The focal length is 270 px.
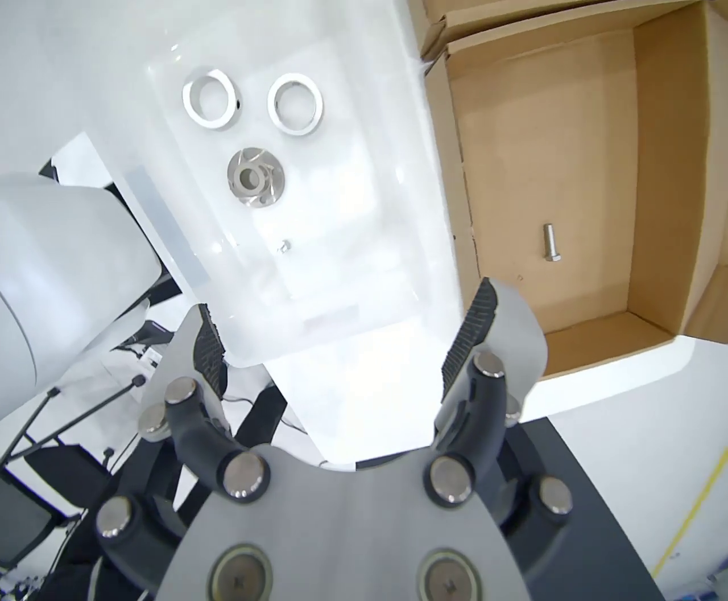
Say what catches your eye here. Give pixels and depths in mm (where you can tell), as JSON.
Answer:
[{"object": "rings", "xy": [208, 104]}, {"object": "hub", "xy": [256, 177], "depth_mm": 257}, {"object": "bolt", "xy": [551, 241], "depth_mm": 283}]

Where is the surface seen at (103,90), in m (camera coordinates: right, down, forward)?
(-0.235, -0.194, 0.242)

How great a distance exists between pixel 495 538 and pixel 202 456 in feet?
0.213

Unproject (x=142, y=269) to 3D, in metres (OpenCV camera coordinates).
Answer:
(-0.285, -0.031, 0.370)

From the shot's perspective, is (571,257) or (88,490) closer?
(571,257)

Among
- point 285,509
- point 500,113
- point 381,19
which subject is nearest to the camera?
point 285,509

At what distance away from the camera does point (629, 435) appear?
1.457 m

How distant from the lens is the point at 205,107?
245mm

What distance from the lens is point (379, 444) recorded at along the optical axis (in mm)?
438

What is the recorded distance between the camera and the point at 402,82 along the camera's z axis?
0.236m

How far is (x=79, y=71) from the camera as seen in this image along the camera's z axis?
0.234 m

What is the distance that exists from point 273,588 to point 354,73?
0.311m

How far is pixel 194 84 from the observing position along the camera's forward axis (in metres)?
0.232

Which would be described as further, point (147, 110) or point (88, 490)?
point (88, 490)

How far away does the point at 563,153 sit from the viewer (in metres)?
0.253

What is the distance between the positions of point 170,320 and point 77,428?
4.896ft

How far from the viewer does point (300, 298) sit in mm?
330

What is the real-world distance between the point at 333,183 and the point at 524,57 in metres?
0.208
